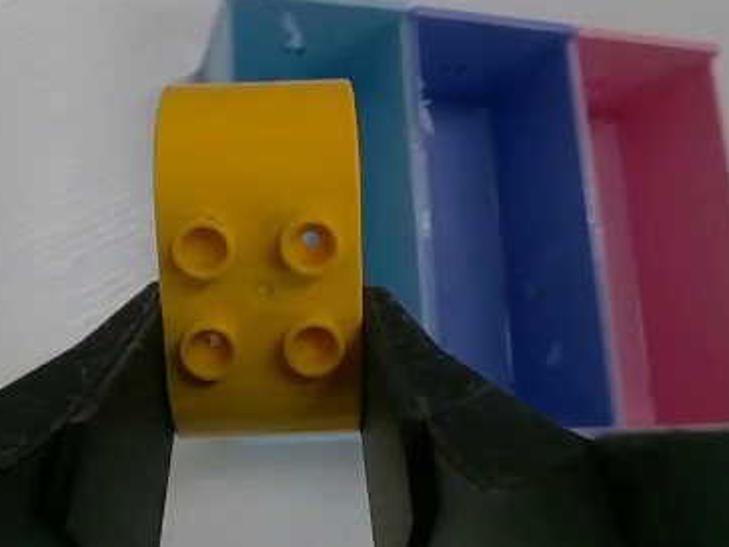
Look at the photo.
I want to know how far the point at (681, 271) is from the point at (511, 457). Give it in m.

0.332

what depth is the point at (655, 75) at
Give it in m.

0.374

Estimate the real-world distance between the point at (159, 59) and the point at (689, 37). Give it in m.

0.302

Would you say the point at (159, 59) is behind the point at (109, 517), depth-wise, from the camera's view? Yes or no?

yes

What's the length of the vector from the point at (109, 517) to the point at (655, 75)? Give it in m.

0.351

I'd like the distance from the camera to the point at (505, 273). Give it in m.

0.379

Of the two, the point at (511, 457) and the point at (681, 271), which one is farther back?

point at (681, 271)

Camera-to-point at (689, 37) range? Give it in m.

0.455

